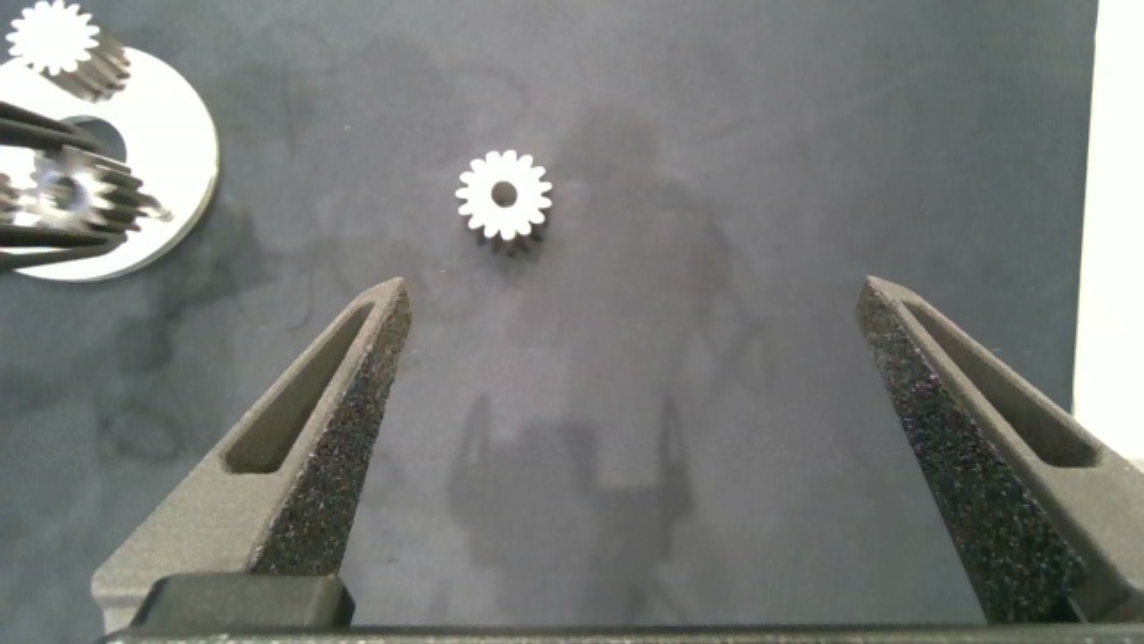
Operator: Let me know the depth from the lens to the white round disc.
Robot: 33.2cm
